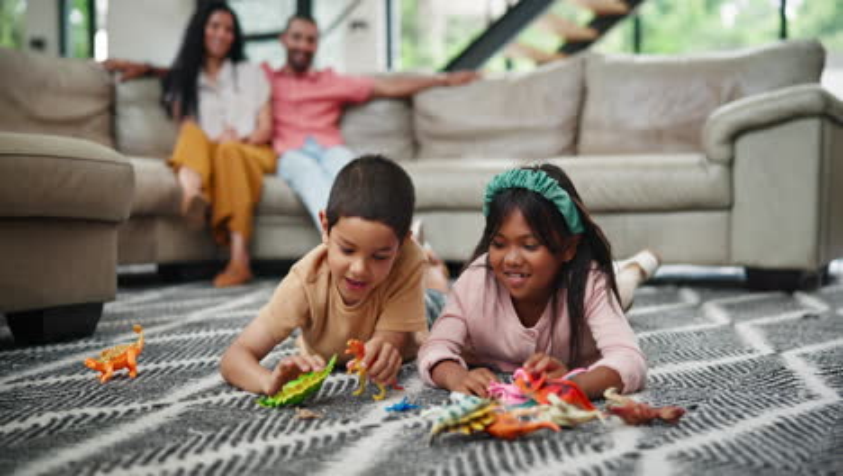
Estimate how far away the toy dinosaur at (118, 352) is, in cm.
118.7
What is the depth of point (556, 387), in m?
0.937
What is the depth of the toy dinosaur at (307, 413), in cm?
94.1
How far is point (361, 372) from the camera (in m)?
1.046
